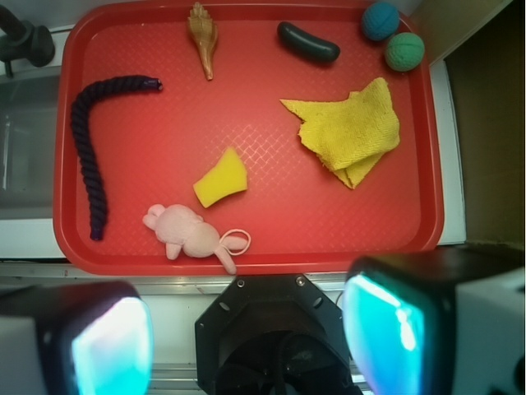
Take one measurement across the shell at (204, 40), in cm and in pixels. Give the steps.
True span ≈ 2.5 cm
Edges: (195, 44), (217, 36)
Span in pixels = √((217 - 195)² + (44 - 36)²) = 23 px
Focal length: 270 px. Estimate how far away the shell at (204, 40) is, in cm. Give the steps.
Depth = focal length × true span / span in pixels = 270 × 2.5 / 23 = 29.3 cm
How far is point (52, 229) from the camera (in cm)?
28.7
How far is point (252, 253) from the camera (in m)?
0.288
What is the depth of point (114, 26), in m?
0.302
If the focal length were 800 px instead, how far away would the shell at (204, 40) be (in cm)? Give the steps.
Depth = focal length × true span / span in pixels = 800 × 2.5 / 23 = 87.0 cm
